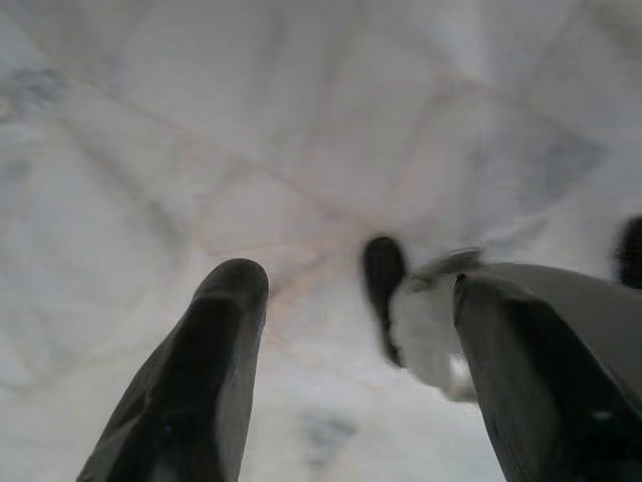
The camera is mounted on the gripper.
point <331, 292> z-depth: 64.0 centimetres
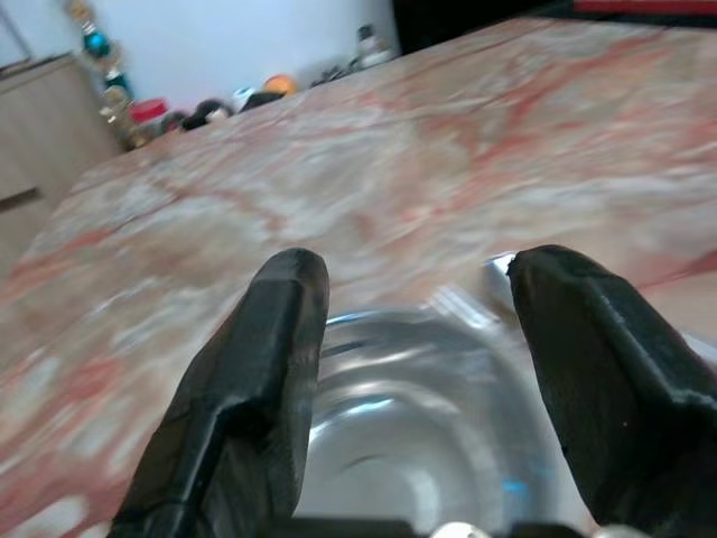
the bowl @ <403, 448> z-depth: 20.0 centimetres
